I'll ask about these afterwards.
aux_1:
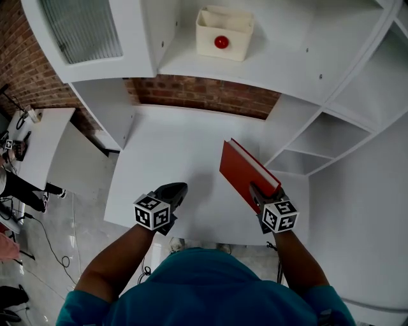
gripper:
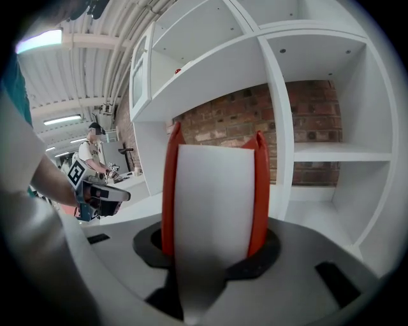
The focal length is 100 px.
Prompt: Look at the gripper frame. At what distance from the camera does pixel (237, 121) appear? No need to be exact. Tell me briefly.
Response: From where the picture was taken, pixel (237, 121) is about 0.45 m away.

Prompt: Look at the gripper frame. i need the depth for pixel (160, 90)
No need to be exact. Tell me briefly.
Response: Relative to the camera, pixel (160, 90) sits at a depth of 0.28 m.

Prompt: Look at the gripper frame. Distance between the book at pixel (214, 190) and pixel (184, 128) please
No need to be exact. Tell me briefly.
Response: A string stretched from the book at pixel (214, 190) to pixel (184, 128) would measure 0.69 m.

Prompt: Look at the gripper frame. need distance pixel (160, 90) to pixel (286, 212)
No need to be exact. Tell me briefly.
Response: The Euclidean distance from pixel (160, 90) to pixel (286, 212) measures 0.66 m.

